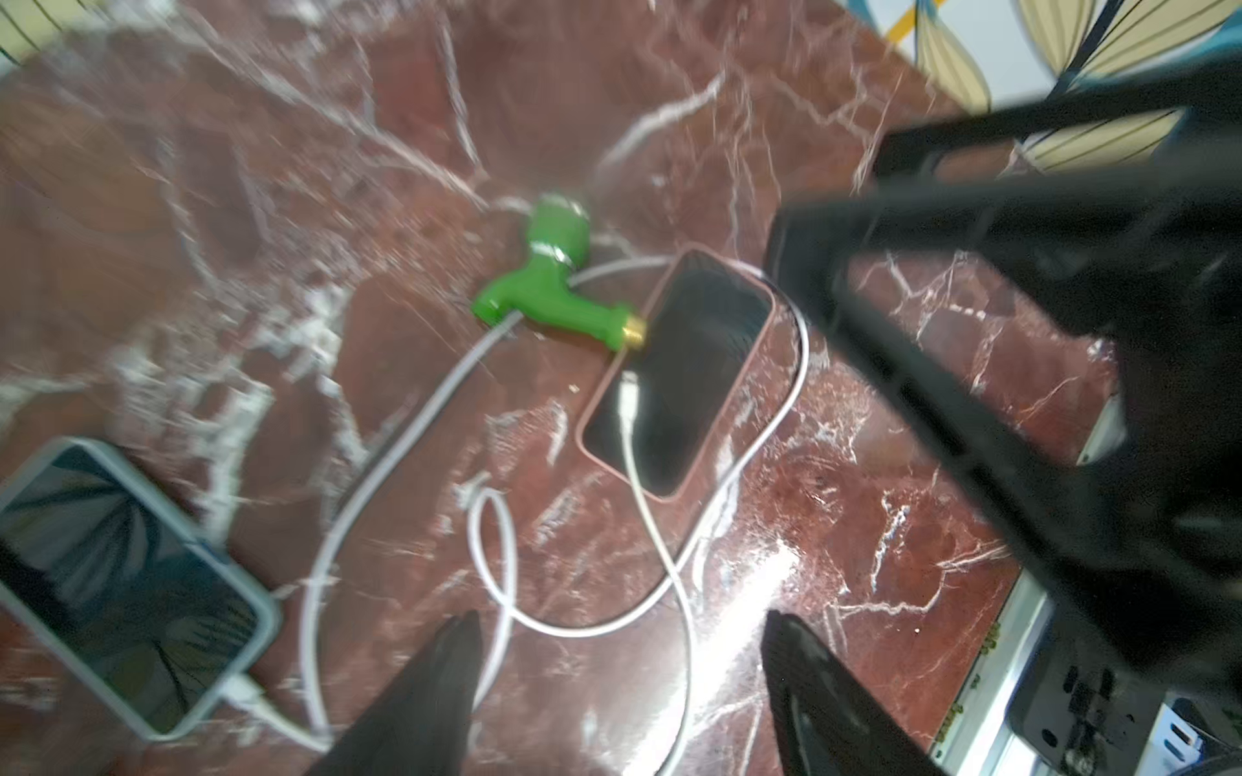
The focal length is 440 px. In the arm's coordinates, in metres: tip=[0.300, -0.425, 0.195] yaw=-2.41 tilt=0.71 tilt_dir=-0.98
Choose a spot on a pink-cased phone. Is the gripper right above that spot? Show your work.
Pink-cased phone: at (699, 350)
Where the gripper would land: (585, 544)
Gap right in the image ≈ 0.072 m
Gap up in the image ≈ 0.113 m
Image right, in the arm's axes = (cos(yaw), sin(yaw)) = (cos(-2.41), sin(-2.41)) = (-0.744, -0.668)
Image up, in the arm's axes = (-sin(yaw), cos(yaw)) = (0.668, -0.744)
Move = gap right × image right + gap up × image up = 0.072 × (-0.744, -0.668) + 0.113 × (0.668, -0.744) = (0.022, -0.132) m
New position = tip + move = (0.300, -0.425) + (0.022, -0.132) = (0.322, -0.557) m
Length of the move = √(0.022² + (-0.132)²) = 0.134 m
Lined up (within 0.02 m)? 0.134 ≥ 0.02, so no
